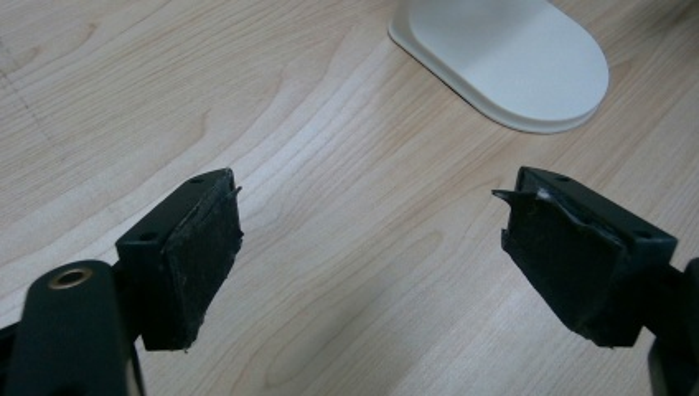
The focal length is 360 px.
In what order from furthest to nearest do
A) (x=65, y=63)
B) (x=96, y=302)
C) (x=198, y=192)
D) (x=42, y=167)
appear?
1. (x=65, y=63)
2. (x=42, y=167)
3. (x=198, y=192)
4. (x=96, y=302)

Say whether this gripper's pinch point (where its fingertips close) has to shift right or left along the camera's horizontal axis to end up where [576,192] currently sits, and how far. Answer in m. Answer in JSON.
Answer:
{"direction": "right", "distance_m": 0.044}

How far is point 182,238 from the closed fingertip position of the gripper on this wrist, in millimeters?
60

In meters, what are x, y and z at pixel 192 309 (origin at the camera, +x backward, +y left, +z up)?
(-0.076, 0.033, -0.024)

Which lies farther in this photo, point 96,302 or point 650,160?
point 650,160

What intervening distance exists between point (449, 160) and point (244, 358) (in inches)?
5.45

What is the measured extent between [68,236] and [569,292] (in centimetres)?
19.4

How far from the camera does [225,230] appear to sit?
96 millimetres

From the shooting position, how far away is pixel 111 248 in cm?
16.0

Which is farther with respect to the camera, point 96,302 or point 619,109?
point 619,109

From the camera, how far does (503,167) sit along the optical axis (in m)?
0.20

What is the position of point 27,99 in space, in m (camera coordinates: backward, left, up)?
(-0.187, 0.170, 0.052)

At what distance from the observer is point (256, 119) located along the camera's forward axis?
19.4 cm

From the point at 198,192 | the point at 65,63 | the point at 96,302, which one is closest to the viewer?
the point at 96,302

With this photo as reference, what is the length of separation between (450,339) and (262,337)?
3.20 inches

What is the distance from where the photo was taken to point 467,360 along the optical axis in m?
0.15

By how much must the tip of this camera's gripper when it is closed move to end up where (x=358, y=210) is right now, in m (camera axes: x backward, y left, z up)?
(-0.065, 0.005, 0.000)

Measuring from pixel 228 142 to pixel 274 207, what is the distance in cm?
4.5

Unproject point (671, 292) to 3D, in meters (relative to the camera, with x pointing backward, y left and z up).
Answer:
(-0.065, -0.059, -0.017)

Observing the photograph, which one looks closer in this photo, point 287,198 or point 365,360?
point 365,360

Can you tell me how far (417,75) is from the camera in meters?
0.22

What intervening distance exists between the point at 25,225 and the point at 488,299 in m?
0.21

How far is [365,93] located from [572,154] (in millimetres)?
124

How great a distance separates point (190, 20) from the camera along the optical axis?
0.722ft

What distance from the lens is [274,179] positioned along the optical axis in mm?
181

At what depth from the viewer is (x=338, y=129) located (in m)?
0.20

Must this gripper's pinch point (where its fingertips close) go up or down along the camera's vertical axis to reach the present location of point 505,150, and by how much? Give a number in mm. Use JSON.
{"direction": "up", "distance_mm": 33}
